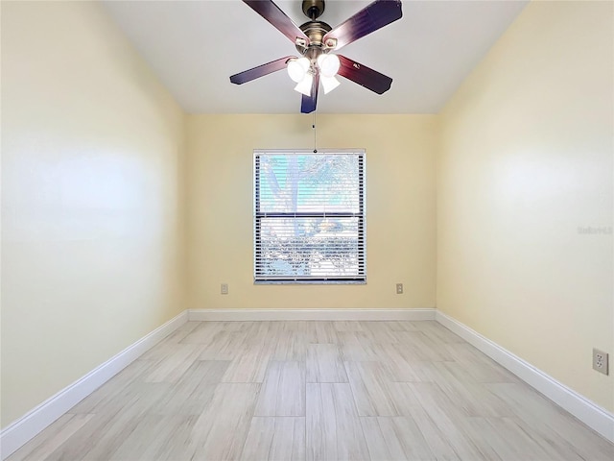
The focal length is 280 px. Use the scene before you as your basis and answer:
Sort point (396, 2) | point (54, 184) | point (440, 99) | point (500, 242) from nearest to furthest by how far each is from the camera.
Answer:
point (396, 2), point (54, 184), point (500, 242), point (440, 99)

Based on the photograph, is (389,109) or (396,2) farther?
(389,109)

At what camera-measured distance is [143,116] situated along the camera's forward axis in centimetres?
242

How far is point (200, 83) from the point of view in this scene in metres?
2.75

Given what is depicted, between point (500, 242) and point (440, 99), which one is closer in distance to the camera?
point (500, 242)

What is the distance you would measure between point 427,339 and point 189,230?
9.10ft

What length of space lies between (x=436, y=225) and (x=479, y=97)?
4.50ft

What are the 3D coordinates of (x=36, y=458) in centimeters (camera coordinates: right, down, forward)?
(-121, 102, 127)

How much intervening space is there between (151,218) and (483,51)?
3182mm

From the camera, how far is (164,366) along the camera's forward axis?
2156mm

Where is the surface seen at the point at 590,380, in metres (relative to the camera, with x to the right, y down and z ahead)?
(1.50, 0.79, 1.49)

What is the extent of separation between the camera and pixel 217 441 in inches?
53.6

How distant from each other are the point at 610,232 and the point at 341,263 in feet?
7.39

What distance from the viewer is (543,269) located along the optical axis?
1798 mm

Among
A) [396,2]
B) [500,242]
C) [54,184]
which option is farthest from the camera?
[500,242]

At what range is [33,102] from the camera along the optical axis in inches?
56.5

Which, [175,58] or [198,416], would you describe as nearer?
[198,416]

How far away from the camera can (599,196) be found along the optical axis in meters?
1.46

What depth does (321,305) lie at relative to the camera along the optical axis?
3.27 m

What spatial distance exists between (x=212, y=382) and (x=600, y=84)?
2.83m

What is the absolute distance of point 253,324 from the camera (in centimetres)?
314

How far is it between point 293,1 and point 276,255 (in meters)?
2.34

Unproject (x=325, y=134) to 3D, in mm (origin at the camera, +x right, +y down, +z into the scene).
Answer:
(218, -1110, 3283)
